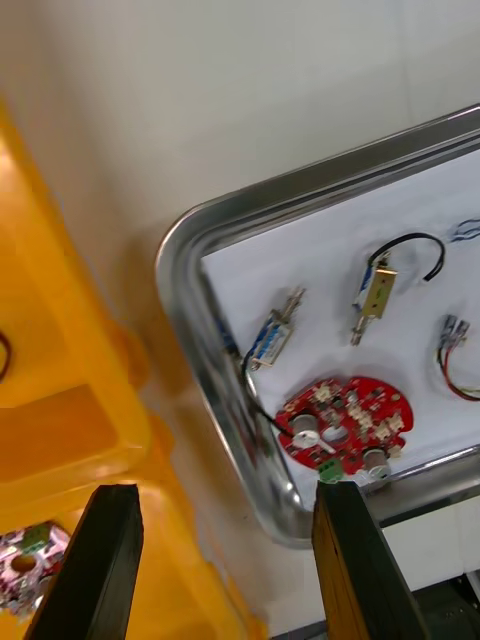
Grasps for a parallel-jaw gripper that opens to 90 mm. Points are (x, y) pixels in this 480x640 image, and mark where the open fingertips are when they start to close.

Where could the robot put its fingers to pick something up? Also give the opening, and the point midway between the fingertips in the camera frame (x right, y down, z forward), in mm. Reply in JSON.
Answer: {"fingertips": [[337, 303], [392, 306]], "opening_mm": 36, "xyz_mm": [83, -3, 241]}

